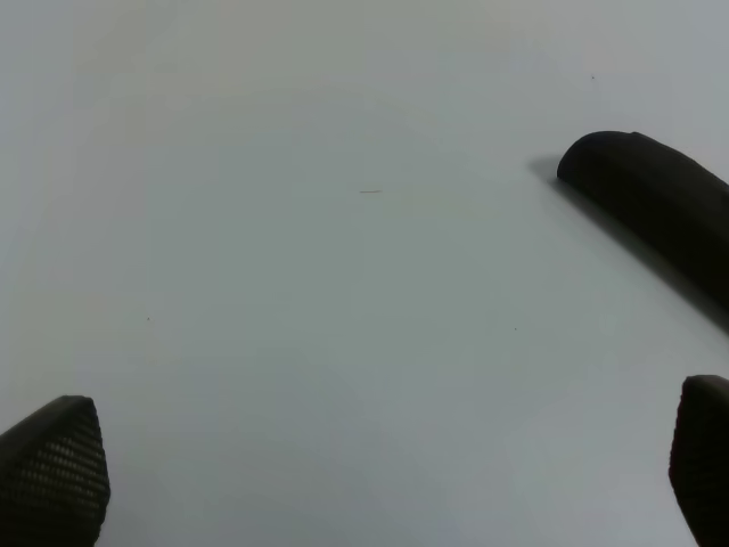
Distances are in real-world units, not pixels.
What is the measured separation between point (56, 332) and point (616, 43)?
0.447 m

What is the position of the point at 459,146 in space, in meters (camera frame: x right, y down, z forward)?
(0.063, -0.088, 0.476)

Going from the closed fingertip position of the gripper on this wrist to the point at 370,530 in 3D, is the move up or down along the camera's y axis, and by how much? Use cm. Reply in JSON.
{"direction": "down", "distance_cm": 9.3}

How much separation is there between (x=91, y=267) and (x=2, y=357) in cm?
6.8

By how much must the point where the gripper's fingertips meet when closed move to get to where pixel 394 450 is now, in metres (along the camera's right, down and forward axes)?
(0.010, 0.061, 0.233)

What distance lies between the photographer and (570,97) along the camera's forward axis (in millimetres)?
507

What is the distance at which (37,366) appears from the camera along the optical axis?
1.202 feet

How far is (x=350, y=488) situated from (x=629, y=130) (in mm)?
318

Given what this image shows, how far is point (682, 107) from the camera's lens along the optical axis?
1.659ft

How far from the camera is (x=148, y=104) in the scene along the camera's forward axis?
48.2cm

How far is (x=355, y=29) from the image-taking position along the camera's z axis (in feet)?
1.765

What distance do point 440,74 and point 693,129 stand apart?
0.182m

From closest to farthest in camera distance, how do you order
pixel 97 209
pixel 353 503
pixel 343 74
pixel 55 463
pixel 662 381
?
pixel 55 463
pixel 353 503
pixel 662 381
pixel 97 209
pixel 343 74

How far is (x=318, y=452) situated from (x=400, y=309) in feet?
0.317

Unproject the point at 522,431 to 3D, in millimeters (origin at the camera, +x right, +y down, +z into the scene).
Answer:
(80, 82, 363)

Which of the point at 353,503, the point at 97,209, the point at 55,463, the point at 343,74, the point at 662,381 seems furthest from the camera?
the point at 343,74

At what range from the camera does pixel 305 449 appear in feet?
1.150

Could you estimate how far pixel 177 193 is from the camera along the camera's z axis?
1.440ft

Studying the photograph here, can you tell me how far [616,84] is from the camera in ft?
1.691

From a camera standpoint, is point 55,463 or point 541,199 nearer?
point 55,463

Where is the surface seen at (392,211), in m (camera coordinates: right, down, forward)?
(0.015, -0.040, 0.442)

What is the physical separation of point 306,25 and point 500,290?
26.7 centimetres

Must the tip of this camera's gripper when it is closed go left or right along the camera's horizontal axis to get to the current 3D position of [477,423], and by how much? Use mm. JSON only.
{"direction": "right", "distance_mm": 54}

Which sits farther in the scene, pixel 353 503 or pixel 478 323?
pixel 478 323

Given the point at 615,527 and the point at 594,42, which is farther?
the point at 594,42

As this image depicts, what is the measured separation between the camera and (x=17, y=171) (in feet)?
1.448

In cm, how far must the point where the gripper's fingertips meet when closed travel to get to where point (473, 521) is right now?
23.9
